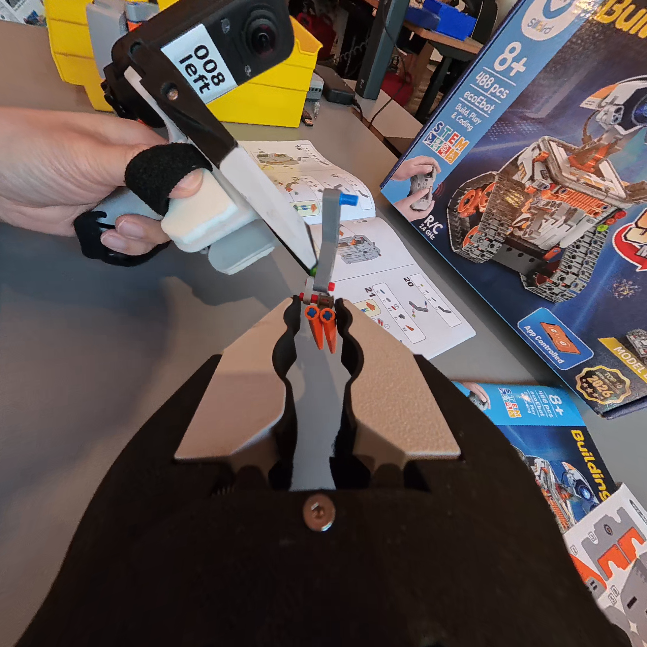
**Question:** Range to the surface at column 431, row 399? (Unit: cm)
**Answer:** 7.7 cm

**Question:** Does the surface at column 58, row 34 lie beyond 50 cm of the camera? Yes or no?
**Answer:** No

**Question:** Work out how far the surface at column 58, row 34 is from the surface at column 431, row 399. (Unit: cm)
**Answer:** 45.5 cm

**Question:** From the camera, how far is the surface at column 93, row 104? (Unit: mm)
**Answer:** 317 mm

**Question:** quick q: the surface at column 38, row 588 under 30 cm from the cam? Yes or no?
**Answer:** Yes

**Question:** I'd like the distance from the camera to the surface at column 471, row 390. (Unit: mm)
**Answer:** 227 mm

